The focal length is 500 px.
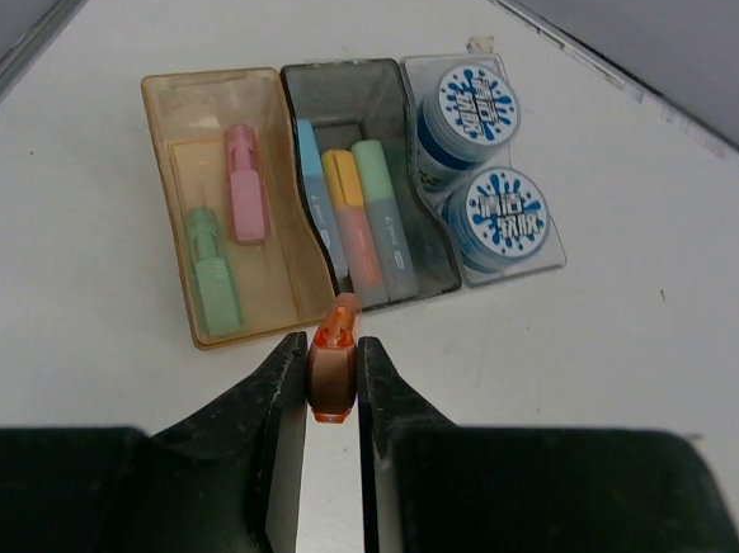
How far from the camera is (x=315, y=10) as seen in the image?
1.310ft

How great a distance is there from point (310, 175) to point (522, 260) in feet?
0.498

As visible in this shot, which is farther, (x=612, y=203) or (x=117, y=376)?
(x=612, y=203)

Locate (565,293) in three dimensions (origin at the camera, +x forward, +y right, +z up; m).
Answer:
(0.407, 0.158, -0.014)

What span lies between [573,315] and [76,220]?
0.369 m

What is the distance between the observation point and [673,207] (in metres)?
0.463

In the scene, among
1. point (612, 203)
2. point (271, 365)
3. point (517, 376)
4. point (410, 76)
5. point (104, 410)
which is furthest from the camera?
point (612, 203)

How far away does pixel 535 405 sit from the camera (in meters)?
0.376

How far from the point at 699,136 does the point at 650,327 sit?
217 mm

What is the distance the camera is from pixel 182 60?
357 mm

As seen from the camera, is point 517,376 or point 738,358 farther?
point 738,358

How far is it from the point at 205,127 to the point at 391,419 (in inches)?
11.99

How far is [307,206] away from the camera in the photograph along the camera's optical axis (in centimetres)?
31.4

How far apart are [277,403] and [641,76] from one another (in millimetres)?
557

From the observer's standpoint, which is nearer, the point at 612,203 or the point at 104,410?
the point at 104,410

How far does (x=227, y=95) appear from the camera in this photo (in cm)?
31.0

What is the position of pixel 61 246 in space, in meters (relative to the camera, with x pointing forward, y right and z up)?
(0.305, -0.194, 0.019)

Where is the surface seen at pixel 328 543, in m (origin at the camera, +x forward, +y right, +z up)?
(0.307, -0.026, -0.168)

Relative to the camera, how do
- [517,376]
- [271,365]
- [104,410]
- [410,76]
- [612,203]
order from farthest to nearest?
[612,203], [517,376], [410,76], [104,410], [271,365]

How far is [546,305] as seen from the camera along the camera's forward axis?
39.9cm

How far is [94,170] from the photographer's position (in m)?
0.322

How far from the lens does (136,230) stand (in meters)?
0.321

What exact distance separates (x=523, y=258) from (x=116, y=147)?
277 mm
